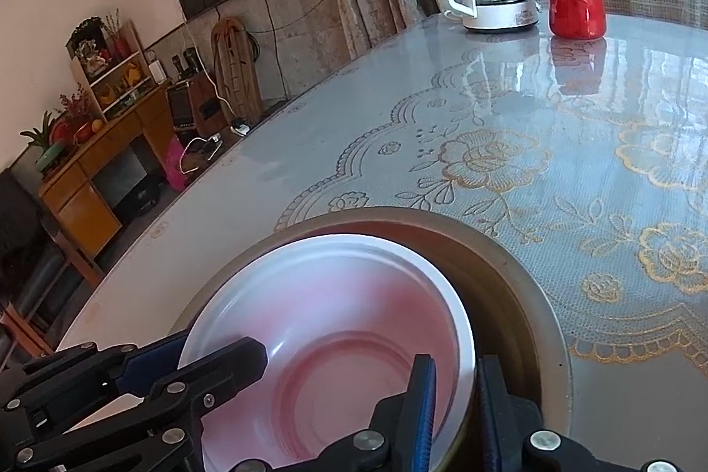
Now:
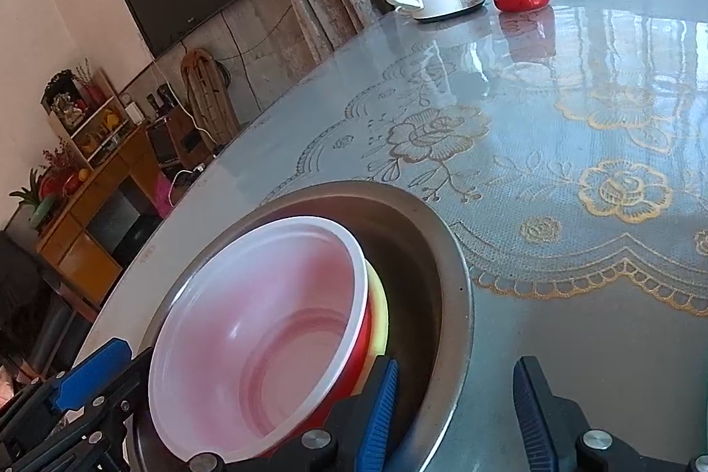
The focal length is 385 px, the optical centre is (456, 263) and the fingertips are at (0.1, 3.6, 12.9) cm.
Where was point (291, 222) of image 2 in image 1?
[357, 241]
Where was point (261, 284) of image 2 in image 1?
[311, 296]
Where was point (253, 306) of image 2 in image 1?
[299, 316]
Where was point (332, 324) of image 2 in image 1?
[383, 351]
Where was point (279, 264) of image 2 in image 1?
[335, 280]
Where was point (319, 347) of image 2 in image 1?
[362, 372]
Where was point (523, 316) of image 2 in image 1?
[582, 377]
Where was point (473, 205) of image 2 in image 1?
[533, 249]
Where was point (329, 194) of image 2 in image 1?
[400, 221]
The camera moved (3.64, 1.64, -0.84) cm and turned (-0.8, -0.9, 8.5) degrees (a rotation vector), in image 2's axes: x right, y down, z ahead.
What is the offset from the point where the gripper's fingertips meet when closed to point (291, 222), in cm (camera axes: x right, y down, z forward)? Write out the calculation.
In image 1: (357, 241)
Lens distortion: too large to triangulate
Depth by eye ≈ 15.7 cm
Right of the camera ≈ -7.2 cm
Down from the camera ≈ -1.8 cm
From the fingertips = (right, down, depth) − fingertips = (-7.2, -1.8, 15.7) − (0.1, 3.6, 12.9) = (-7.3, -5.4, 2.8) cm
Between the fingers? no
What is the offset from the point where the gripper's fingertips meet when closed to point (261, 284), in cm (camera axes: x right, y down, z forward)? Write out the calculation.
In image 1: (311, 296)
Lens distortion: too large to triangulate
Depth by eye ≈ 16.6 cm
Right of the camera ≈ -9.2 cm
Down from the camera ≈ 1.0 cm
From the fingertips = (right, down, depth) − fingertips = (-9.2, 1.0, 16.6) − (0.1, 3.6, 12.9) = (-9.3, -2.6, 3.7) cm
Between the fingers? no
